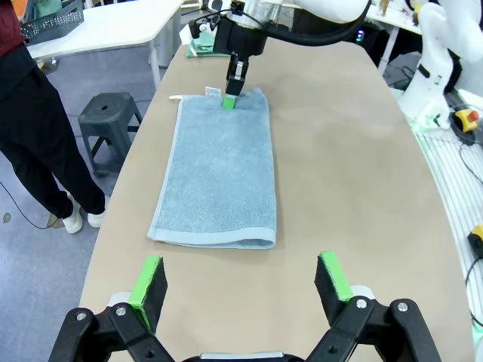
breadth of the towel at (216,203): 177 mm
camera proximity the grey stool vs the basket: The basket
